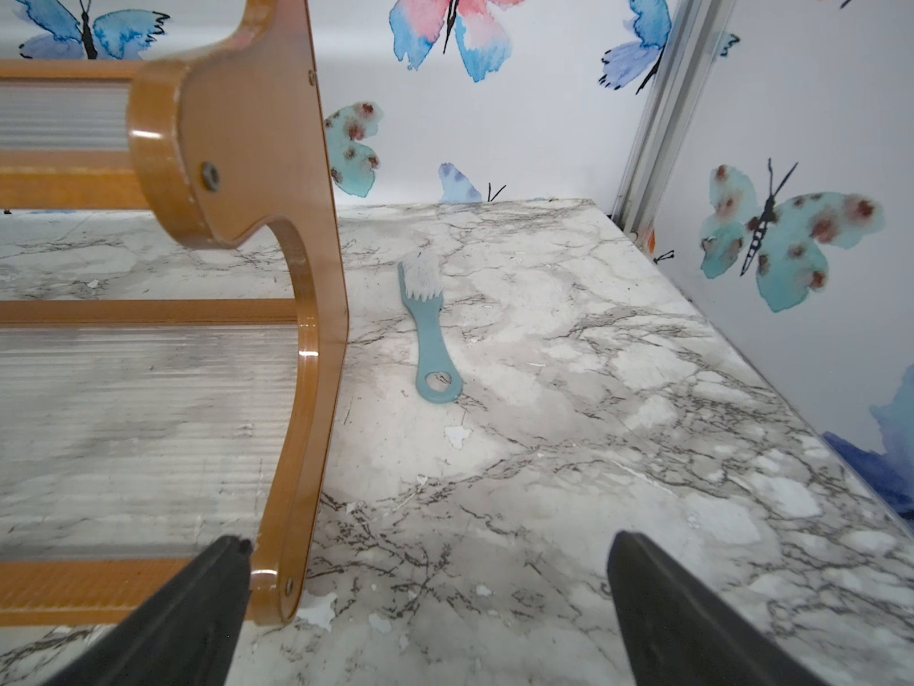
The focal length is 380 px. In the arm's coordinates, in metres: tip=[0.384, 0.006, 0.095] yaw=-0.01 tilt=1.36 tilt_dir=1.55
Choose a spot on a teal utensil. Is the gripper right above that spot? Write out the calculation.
Teal utensil: at (419, 270)
Spot straight below the gripper: (417, 668)
Gap right in the picture ≈ -0.001 m
Gap up in the picture ≈ 0.256 m
Picture right, in the arm's axes = (cos(yaw), sin(yaw)) = (cos(-0.01), sin(-0.01)) = (1.000, -0.010)
Picture up, in the arm's axes = (-sin(yaw), cos(yaw)) = (0.010, 1.000)
Move = gap right · picture right + gap up · picture up = -0.001 · (1.000, -0.010) + 0.256 · (0.010, 1.000) = (0.002, 0.256) m
Target = tip + move = (0.384, 0.006) + (0.002, 0.256) = (0.386, 0.262) m
Distance to move = √(0.002² + 0.256²) = 0.256 m
Lined up (within 0.02 m)? 0.256 ≥ 0.02, so no
